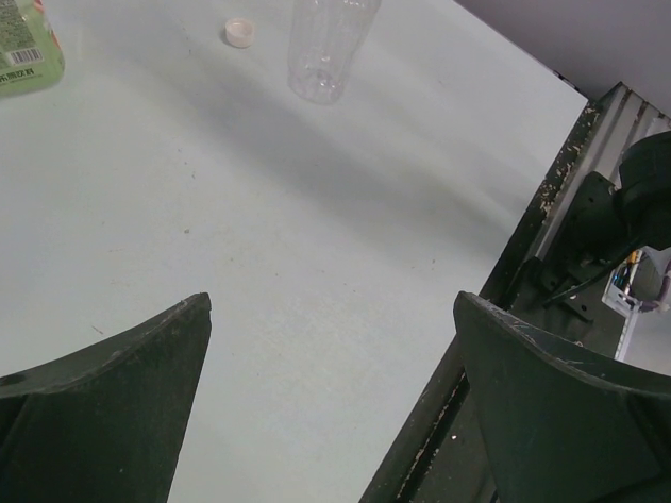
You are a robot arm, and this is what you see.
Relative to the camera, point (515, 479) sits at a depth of 9.9 centimetres.
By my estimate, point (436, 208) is 44.3 centimetres from the camera.
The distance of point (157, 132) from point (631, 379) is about 41.7 centimetres.
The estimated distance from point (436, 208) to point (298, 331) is 20.0 centimetres.
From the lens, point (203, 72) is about 44.0 centimetres away.
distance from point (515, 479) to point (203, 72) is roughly 45.8 centimetres
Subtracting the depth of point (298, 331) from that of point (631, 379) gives -28.0 centimetres.
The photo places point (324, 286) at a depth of 37.7 centimetres.
